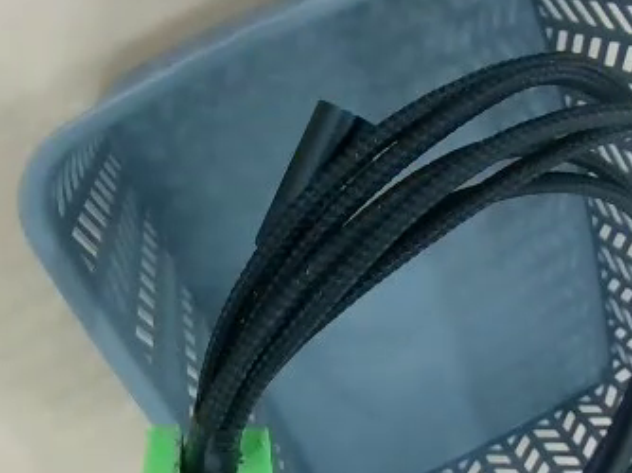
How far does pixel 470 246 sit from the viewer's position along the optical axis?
1.123 ft

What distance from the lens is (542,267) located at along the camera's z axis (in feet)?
1.173

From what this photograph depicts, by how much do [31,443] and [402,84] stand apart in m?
0.262

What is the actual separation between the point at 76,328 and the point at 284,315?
0.744 feet

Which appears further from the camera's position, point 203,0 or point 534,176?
point 203,0

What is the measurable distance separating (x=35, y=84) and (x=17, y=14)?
3.1 cm

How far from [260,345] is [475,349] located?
0.271 m

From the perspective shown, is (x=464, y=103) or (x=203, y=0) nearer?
(x=464, y=103)

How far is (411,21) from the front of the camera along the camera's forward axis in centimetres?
29.2

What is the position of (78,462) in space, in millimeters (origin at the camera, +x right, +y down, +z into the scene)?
(-128, 122, 344)

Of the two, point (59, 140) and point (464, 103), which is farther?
point (59, 140)

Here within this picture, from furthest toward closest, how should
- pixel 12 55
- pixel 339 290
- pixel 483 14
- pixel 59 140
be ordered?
pixel 483 14 → pixel 12 55 → pixel 59 140 → pixel 339 290

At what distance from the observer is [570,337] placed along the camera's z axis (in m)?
0.382

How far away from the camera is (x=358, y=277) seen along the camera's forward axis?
0.386 feet

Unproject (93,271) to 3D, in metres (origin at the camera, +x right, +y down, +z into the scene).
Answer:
(-0.063, 0.009, 0.188)

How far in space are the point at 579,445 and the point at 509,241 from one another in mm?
133

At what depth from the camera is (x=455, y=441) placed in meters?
0.391

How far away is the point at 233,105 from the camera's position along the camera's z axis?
28.9 centimetres

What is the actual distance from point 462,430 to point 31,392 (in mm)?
244

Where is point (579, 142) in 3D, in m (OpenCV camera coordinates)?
(0.050, -0.018, 0.123)

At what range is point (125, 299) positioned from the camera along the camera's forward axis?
203 millimetres

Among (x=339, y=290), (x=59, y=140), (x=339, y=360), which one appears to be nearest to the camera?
(x=339, y=290)

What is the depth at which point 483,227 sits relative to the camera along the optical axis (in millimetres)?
340
